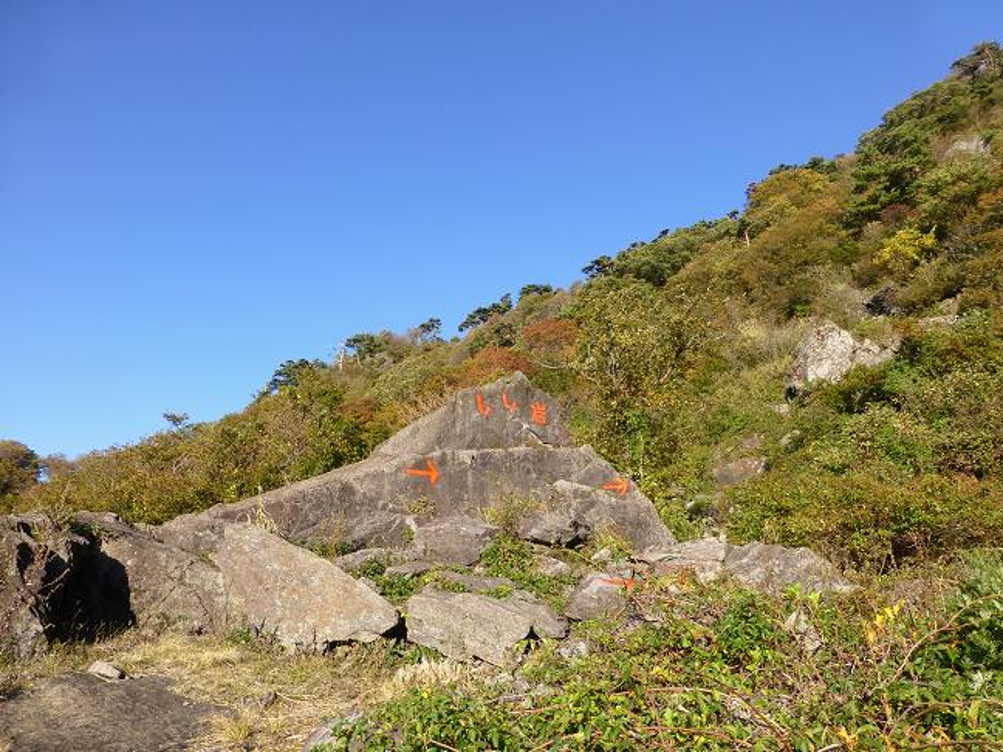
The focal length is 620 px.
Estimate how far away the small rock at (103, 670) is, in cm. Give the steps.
Edge pixels: (90, 665), (124, 678)
Actual size ≈ 37.8 cm
Size in the image = √((124 − 90)² + (678 − 665)²) = 36 px
Distance from the camera = focal length × actual size / size in the image = 620 × 37.8 / 36 = 651.0 cm
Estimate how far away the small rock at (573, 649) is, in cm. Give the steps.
Edge pixels: (557, 650), (589, 649)
Actual size ≈ 31.5 cm
Size in the image = √((589 − 557)² + (650 − 649)²) = 32 px
Distance from the camera = focal length × actual size / size in the image = 620 × 31.5 / 32 = 610.3 cm
